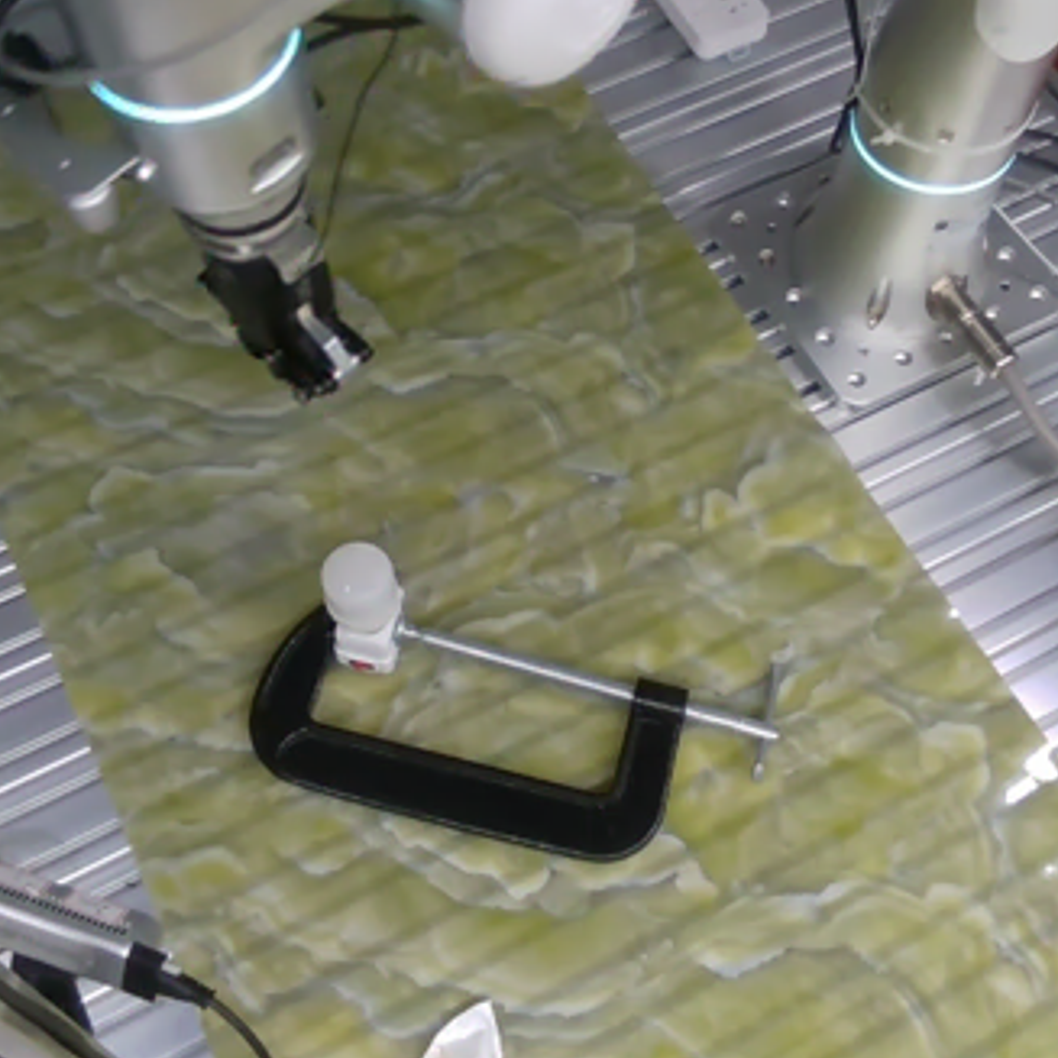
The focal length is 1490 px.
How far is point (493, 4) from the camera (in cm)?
60.1
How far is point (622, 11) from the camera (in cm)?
64.6
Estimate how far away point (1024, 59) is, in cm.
97.7
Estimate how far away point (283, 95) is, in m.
0.700
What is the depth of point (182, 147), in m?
0.697
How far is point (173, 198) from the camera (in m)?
0.737
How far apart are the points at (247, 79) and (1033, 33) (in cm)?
53.8
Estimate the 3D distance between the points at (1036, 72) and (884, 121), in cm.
10.7
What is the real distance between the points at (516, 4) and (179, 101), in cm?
16.7
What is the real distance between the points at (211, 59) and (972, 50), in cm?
53.5
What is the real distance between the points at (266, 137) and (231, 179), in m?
0.029
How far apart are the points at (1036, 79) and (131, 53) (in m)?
0.634
